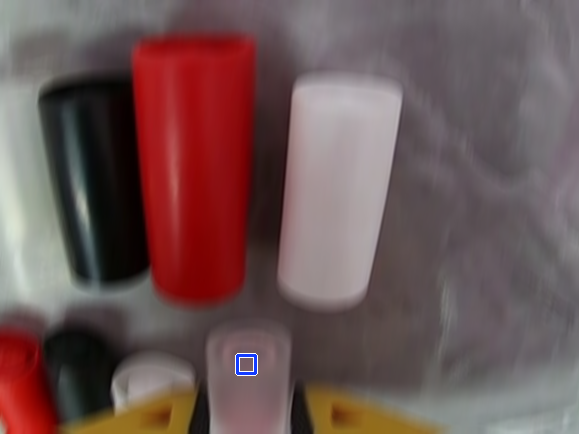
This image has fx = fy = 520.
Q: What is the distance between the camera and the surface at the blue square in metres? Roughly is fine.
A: About 0.09 meters from the camera.
